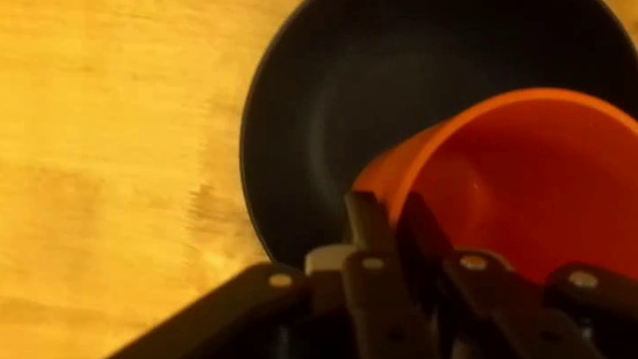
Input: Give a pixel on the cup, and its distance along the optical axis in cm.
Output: (552, 192), 21cm
